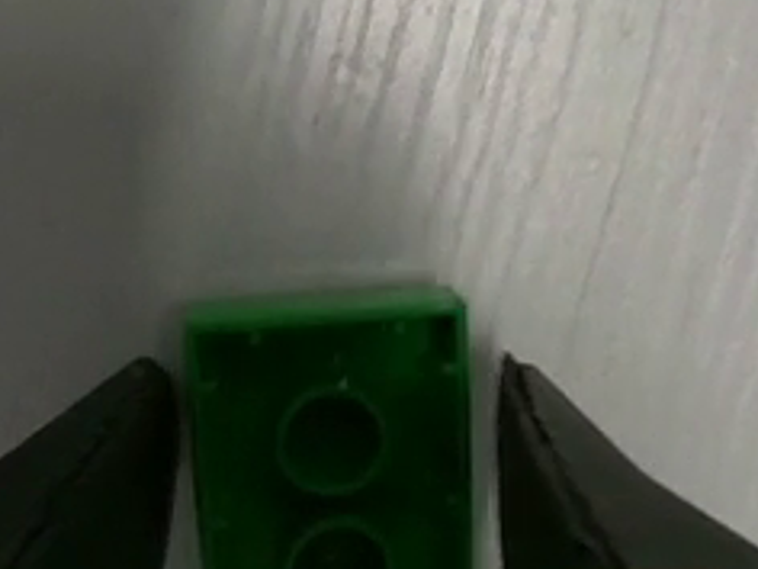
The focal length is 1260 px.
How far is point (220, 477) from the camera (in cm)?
14.3
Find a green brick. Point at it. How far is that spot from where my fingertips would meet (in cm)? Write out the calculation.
Where the fingertips would meet: pixel (333, 391), depth ≈ 14.9 cm
Green brick: pixel (332, 400), depth ≈ 14.3 cm
Forward = object depth − fingertip depth = 14.3 − 14.9 = -0.6 cm
Right of the fingertips ≈ 0.0 cm
Down from the fingertips ≈ 0.0 cm
Distance = √(forward² + right² + down²) = √((-0.6)² + 0.0² + 0.0²) = 0.6 cm
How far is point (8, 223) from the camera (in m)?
0.14
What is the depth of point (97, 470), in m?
0.11
